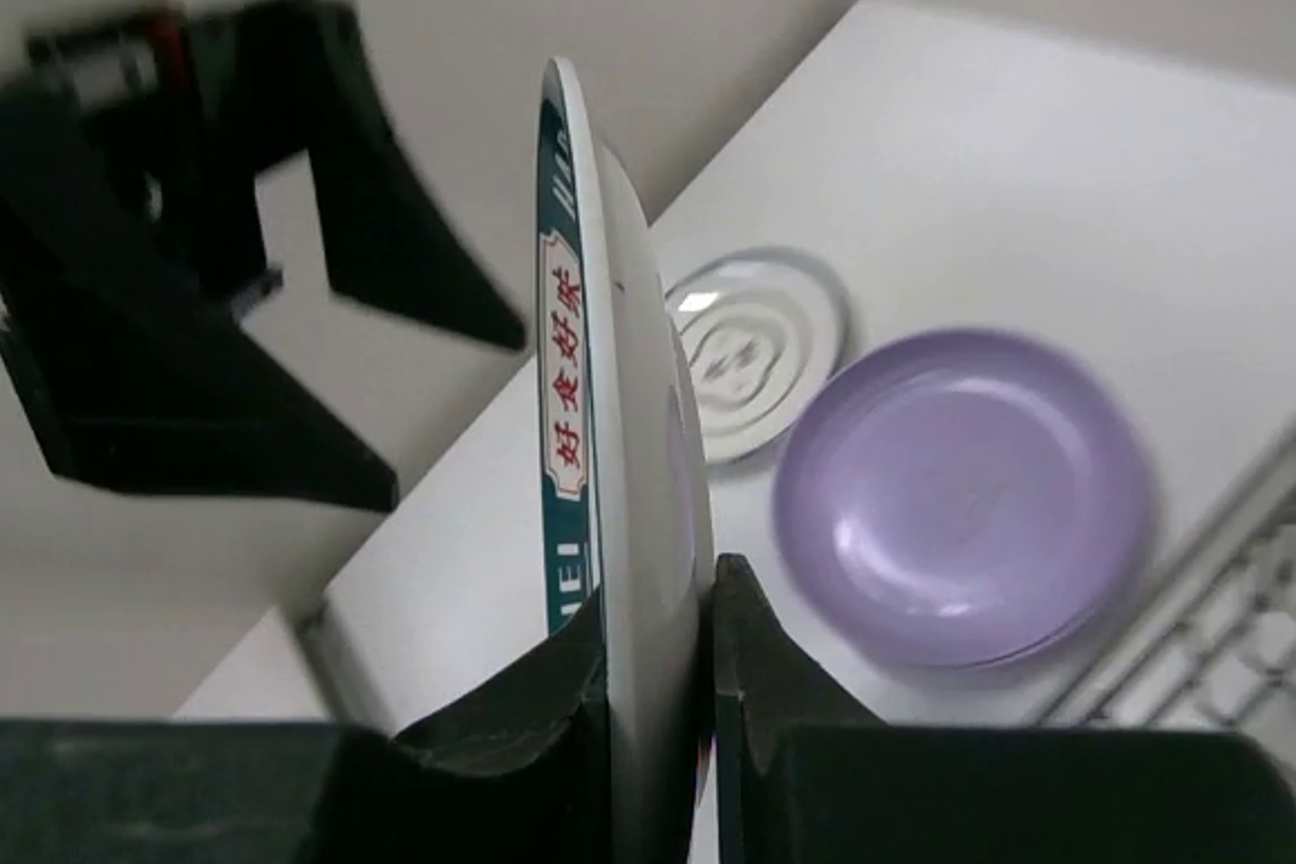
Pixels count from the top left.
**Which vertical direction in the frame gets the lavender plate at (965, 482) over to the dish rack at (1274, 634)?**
down

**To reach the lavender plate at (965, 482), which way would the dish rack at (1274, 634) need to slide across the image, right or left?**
left

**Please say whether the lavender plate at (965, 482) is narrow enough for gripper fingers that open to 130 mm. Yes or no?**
no

